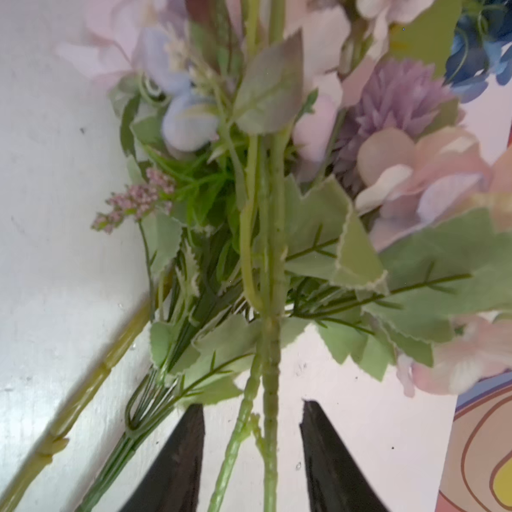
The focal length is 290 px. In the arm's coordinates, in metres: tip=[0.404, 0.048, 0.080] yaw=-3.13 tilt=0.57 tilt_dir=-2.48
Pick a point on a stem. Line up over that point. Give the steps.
Stem: pixel (53, 441)
Where the gripper would land: (215, 369)
Gap right in the picture ≈ -0.065 m
Gap up in the picture ≈ -0.032 m
Picture right, in the arm's axes = (cos(yaw), sin(yaw)) = (cos(-3.13), sin(-3.13)) = (-1.000, -0.012)
Picture up, in the arm's axes = (-sin(yaw), cos(yaw)) = (0.012, -1.000)
Move = gap right × picture right + gap up × picture up = -0.065 × (-1.000, -0.012) + (-0.032) × (0.012, -1.000) = (0.065, 0.033) m
Goal = tip + move = (0.404, 0.048) + (0.065, 0.033) = (0.469, 0.081) m
Length of the move = √(0.065² + 0.033²) = 0.073 m
Lined up to begin with (within 0.02 m)? 0.073 ≥ 0.02, so no
